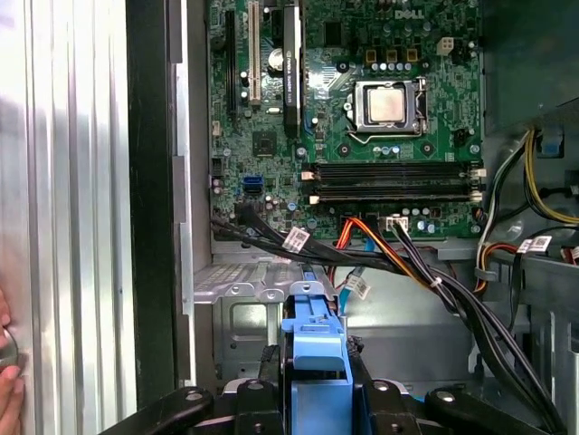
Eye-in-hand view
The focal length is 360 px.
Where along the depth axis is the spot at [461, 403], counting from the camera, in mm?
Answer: 102 mm
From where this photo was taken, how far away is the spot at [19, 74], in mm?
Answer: 338 mm
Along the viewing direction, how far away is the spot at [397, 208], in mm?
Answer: 320 mm
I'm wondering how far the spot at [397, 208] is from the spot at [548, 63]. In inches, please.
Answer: 5.9 in
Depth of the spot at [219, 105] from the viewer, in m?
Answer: 0.322 m
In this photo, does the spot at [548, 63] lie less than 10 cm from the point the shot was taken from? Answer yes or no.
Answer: No
